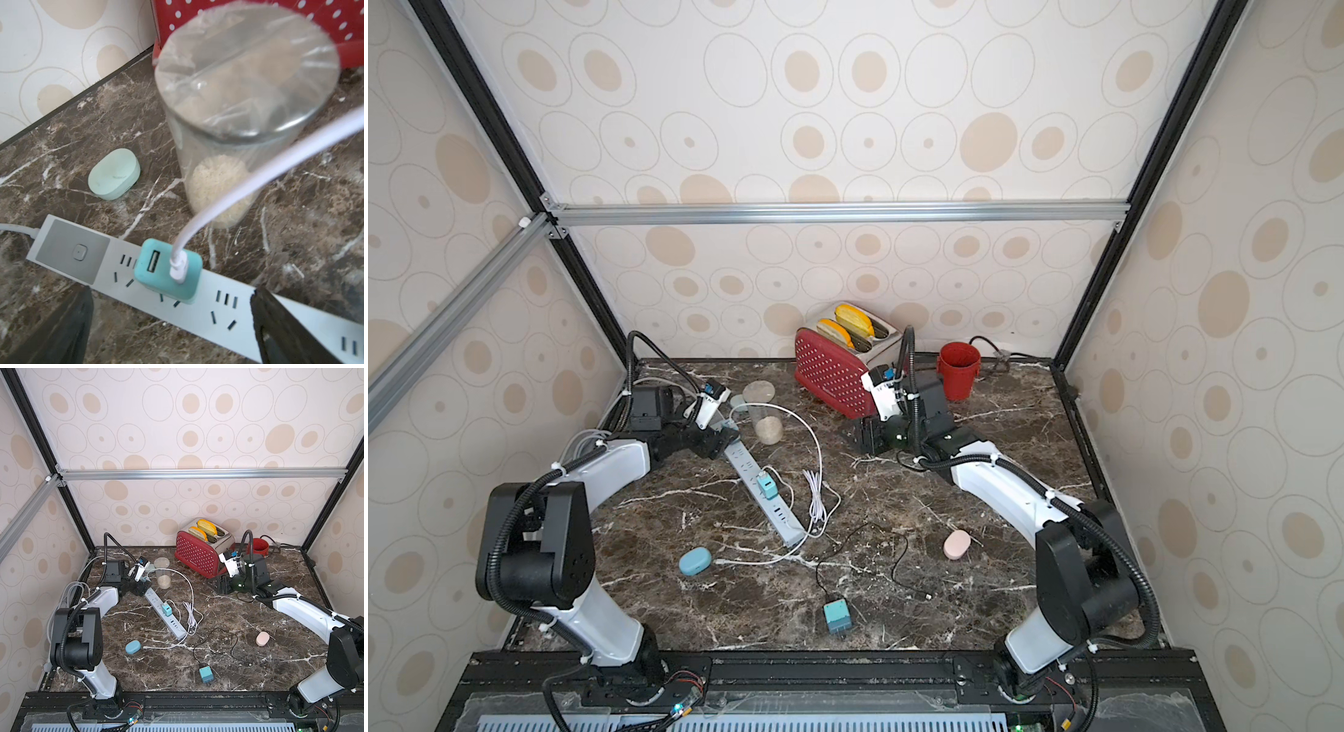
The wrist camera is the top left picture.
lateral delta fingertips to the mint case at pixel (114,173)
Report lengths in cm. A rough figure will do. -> Left: 6 centimetres.
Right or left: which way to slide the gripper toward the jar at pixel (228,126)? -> Right.
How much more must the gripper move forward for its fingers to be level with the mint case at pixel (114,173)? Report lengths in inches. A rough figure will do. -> Approximately 5 inches.
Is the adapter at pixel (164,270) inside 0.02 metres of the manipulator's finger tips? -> Nope.
